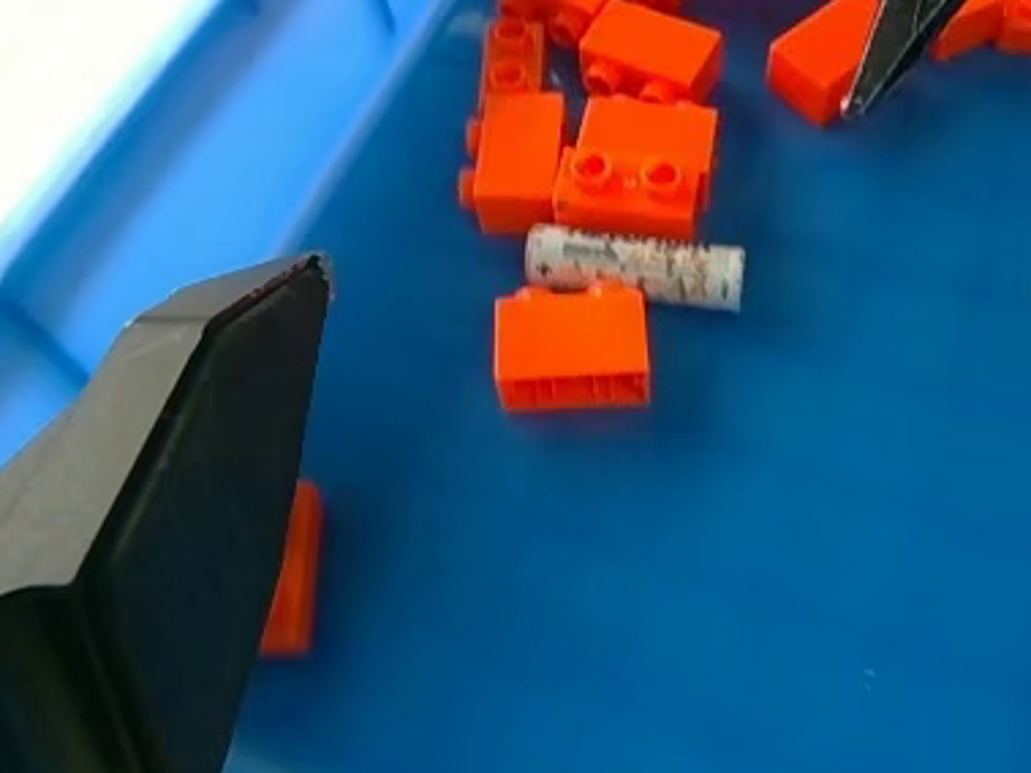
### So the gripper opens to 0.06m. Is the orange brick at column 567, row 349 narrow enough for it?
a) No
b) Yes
b)

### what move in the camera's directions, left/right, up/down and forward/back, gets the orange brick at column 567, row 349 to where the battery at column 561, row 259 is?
left by 0.001m, up by 0.017m, forward by 0.013m

